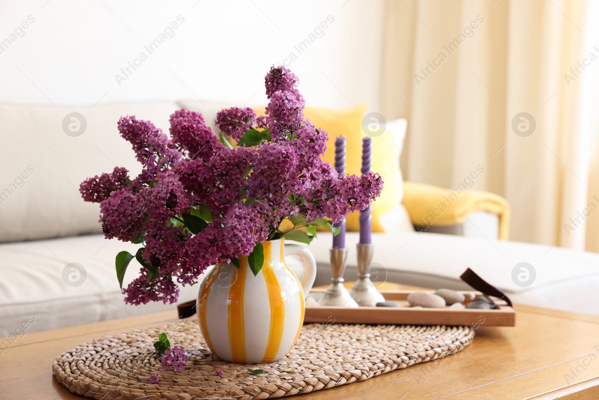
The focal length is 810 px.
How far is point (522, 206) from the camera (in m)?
2.811
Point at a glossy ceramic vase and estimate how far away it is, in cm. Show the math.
Position in the image: (256, 306)
Opposite edges: (212, 352), (307, 250)
Size in the image = √((307 − 212)² + (352 − 250)²) = 139 px
Physical size ≈ 18.4 cm
Depth = focal length × physical size / size in the image = 810 × 18.4 / 139 = 107.2 cm
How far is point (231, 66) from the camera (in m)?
2.743
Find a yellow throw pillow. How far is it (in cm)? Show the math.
Position in the image: (354, 156)
Opposite edges: (324, 108), (391, 210)
Size in the image = √((391 − 324)² + (210 − 108)²) = 122 px
Physical size ≈ 34.8 cm
Depth = focal length × physical size / size in the image = 810 × 34.8 / 122 = 231.0 cm
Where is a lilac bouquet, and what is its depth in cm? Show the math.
Position in the image: (221, 189)
Opposite edges: (103, 232), (377, 174)
Size in the image = √((377 − 103)² + (232 − 174)²) = 280 px
Physical size ≈ 34.7 cm
Depth = focal length × physical size / size in the image = 810 × 34.7 / 280 = 100.4 cm
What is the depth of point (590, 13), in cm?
254.6
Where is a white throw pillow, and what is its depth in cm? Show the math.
Position in the image: (399, 210)
Opposite edges: (398, 119), (398, 231)
Size in the image = 231 − 119 = 112 px
Physical size ≈ 34.0 cm
Depth = focal length × physical size / size in the image = 810 × 34.0 / 112 = 245.9 cm
